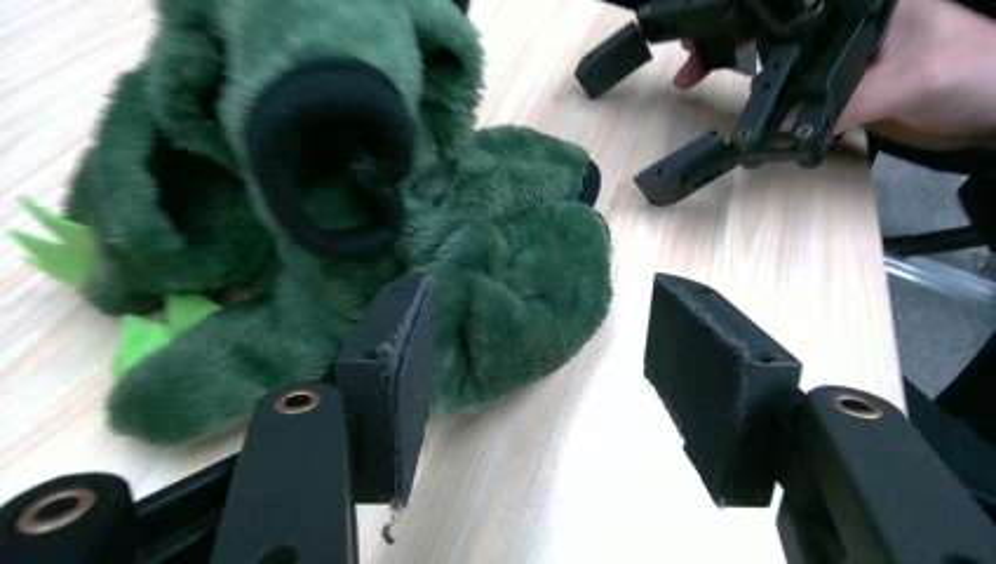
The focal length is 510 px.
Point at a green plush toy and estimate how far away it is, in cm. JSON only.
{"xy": [294, 177], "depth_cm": 10.7}
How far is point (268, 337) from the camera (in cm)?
14.8
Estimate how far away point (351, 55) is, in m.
0.100
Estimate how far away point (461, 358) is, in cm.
14.9
